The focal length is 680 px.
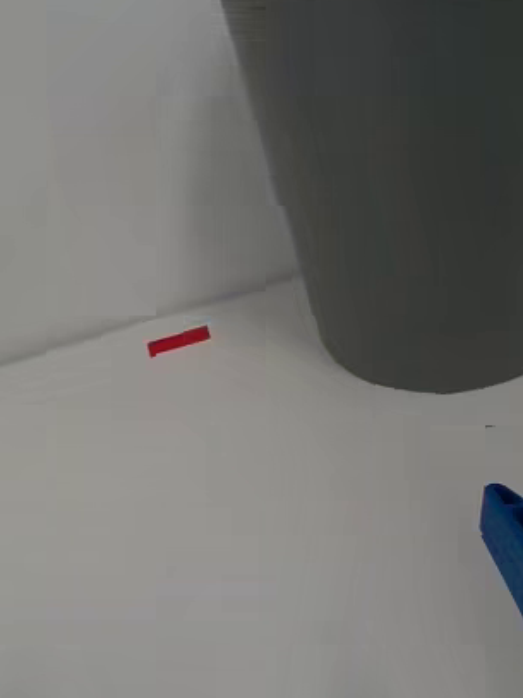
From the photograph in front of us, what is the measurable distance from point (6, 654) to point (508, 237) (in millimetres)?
301

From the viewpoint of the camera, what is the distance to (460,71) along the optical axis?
10.79 inches

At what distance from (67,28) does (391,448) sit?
31.4cm

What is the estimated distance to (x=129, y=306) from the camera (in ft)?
1.658

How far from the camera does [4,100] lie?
0.412 metres

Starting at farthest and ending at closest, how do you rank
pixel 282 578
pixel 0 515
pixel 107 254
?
1. pixel 107 254
2. pixel 0 515
3. pixel 282 578

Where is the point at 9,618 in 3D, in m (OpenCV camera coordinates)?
(-0.118, 0.126, 0.315)

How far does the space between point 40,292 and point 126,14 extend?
0.199 meters

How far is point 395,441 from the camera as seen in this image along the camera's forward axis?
0.362 m

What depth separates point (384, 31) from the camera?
264mm

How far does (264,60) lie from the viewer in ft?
0.999

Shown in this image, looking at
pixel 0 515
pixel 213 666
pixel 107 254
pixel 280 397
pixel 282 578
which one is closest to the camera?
pixel 213 666

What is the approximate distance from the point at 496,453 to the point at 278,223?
0.782 ft

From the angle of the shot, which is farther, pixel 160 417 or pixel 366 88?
pixel 160 417

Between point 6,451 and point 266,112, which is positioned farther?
point 6,451

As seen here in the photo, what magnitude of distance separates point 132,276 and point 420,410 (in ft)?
0.766

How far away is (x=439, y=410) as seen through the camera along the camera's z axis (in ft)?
1.229

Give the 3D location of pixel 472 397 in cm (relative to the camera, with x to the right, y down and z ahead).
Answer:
(11.6, 2.6, 37.8)

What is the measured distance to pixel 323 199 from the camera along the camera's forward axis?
1.118 feet

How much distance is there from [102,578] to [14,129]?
282mm

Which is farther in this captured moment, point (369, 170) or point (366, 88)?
point (369, 170)

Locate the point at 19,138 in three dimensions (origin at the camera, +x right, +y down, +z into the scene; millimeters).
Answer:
(-157, -137, 425)

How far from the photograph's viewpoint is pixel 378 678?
0.261 meters
